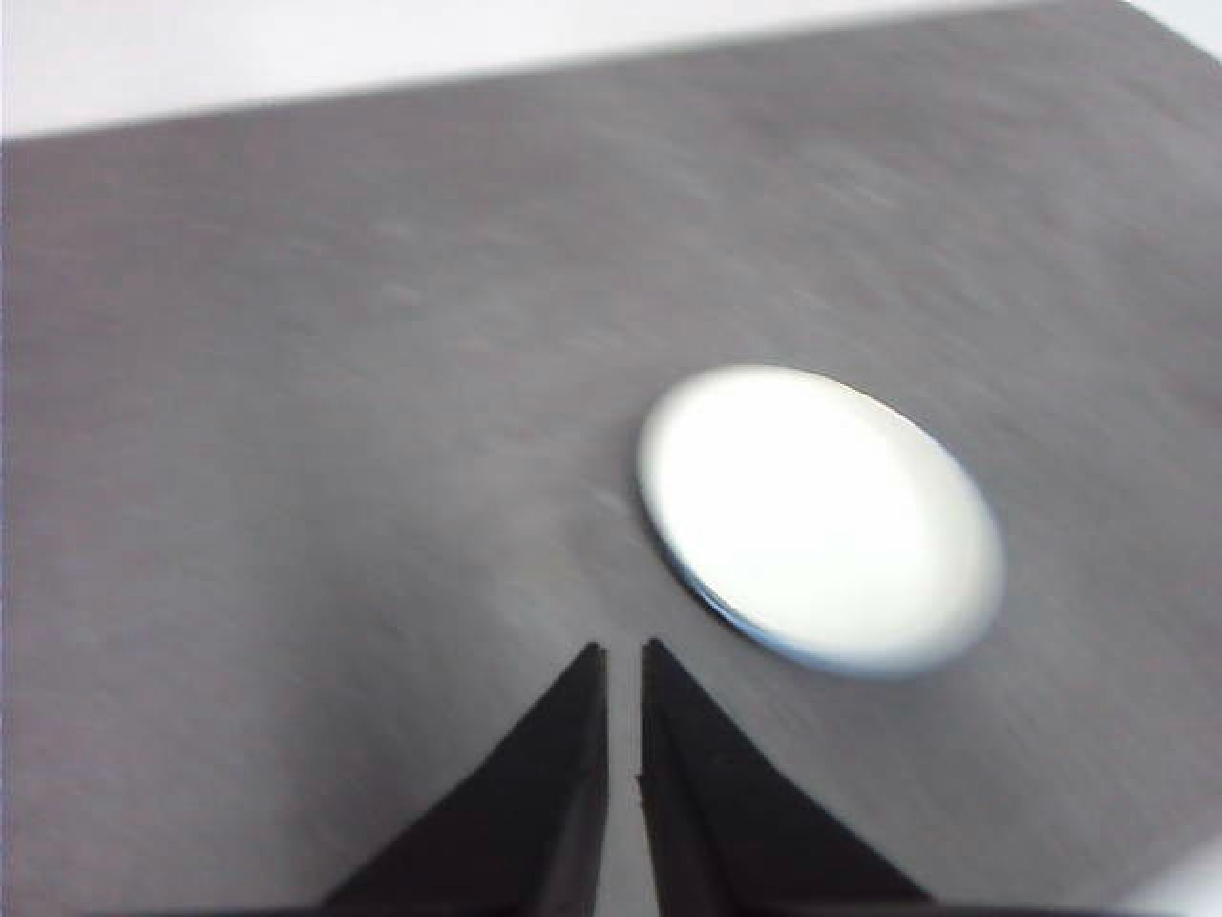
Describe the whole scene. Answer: A bright white, rounded object with a bluish lower edge sits on a dark grey surface, right of centre. Two dark gripper fingers reach in from the bottom, and pale areas show beyond the surface at the top and in the bottom right corner. The image is blurry.
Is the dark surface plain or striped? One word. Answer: Plain
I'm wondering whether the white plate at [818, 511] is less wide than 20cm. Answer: No
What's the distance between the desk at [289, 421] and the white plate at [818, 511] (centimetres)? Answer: Around 33.9cm
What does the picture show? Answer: A blurry view of a white oval object on a dark grey surface, with two black gripper fingers at the bottom.
